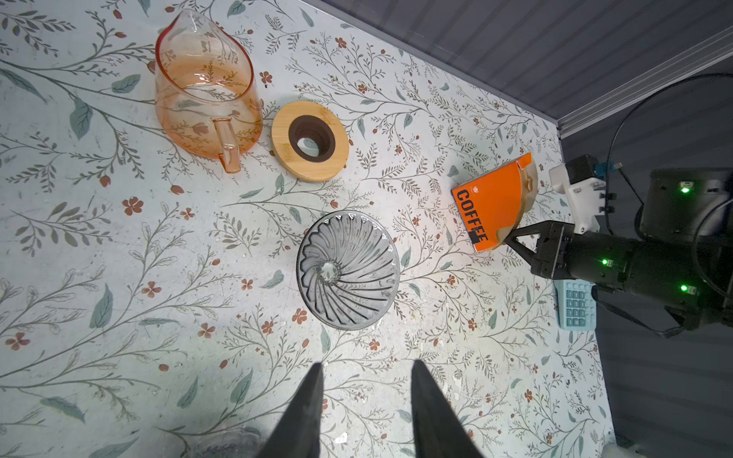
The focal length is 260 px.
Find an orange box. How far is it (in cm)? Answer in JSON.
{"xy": [497, 196], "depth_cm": 39.0}
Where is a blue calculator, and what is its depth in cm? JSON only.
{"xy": [576, 304], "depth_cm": 52.5}
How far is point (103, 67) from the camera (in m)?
0.27
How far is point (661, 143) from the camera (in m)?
0.57
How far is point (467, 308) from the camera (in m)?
0.42
